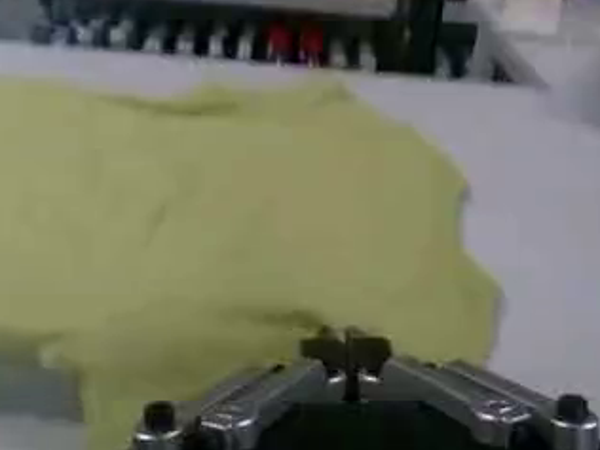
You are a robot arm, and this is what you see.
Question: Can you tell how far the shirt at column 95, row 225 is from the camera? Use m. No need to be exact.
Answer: 0.43 metres.

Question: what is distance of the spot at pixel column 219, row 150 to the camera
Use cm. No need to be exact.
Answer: 54 centimetres.

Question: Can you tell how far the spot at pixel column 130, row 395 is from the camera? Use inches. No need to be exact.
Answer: 12 inches.

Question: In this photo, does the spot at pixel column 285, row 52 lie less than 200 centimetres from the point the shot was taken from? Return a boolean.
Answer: True

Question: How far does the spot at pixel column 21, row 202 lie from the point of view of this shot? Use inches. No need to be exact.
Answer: 18 inches.

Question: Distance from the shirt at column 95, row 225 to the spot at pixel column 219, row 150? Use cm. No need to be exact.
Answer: 14 centimetres.

